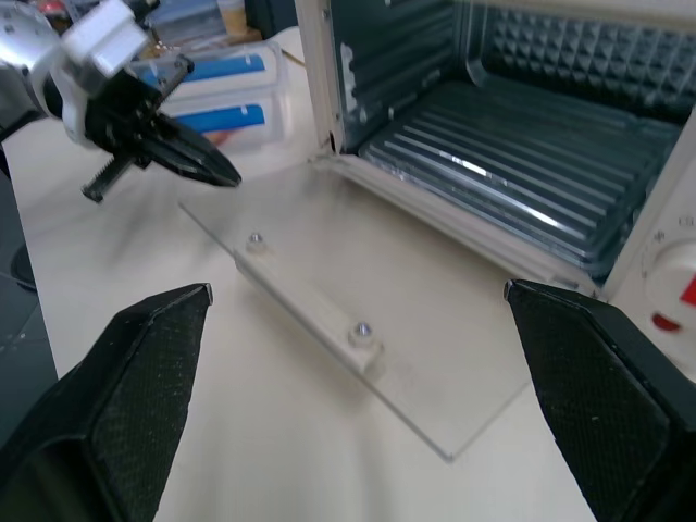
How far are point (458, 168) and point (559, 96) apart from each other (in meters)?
0.148

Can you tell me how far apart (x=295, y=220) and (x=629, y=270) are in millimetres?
252

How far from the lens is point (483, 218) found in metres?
0.310

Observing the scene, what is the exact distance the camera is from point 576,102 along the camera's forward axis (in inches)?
15.31

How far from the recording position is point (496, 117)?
391mm

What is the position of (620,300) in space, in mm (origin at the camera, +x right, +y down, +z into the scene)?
(164, 24, 246)

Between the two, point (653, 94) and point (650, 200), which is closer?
point (650, 200)

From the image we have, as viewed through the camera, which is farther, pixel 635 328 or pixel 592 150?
pixel 592 150

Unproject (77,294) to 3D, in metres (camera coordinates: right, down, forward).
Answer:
(-0.217, 0.028, 0.343)

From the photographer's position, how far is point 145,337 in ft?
0.229

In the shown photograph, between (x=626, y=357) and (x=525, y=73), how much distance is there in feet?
1.438

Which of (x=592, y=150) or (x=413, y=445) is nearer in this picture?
(x=413, y=445)

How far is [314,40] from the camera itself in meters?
0.317

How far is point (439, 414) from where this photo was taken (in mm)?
244

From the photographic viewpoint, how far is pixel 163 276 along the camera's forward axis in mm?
345

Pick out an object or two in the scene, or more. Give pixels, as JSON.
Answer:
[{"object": "wire rack", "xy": [511, 152]}]

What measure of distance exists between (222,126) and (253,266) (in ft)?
0.763

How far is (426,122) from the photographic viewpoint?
399 mm
